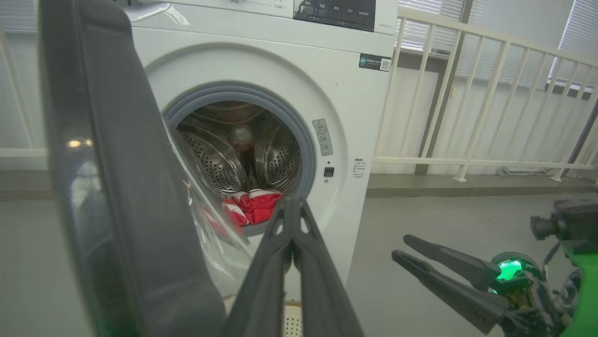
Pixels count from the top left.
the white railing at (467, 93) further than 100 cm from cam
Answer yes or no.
yes
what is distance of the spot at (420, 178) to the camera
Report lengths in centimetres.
161.6 cm
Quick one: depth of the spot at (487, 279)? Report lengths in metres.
0.180 m
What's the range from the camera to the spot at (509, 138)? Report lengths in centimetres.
164.5 cm
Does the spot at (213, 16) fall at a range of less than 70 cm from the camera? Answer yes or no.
yes
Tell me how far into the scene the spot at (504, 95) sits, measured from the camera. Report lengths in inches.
59.6 in
